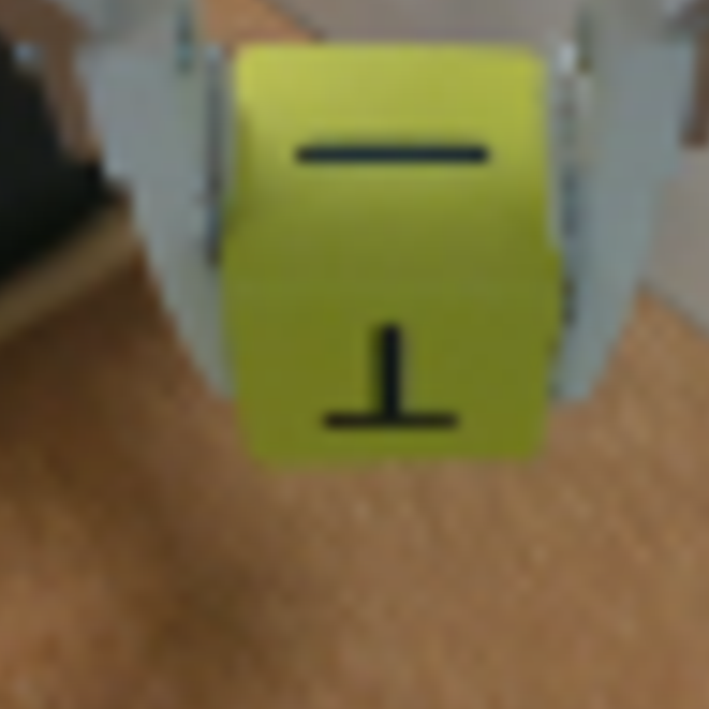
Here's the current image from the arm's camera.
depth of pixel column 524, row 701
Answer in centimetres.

Around 37.7 cm

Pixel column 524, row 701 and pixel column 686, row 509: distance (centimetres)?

Around 7.2 cm

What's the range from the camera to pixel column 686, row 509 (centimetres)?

Around 41.1 cm

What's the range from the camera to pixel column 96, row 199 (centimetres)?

Around 26.5 cm

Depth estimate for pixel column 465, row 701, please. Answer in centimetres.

Around 37.6 cm

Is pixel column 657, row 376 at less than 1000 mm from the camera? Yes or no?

Yes

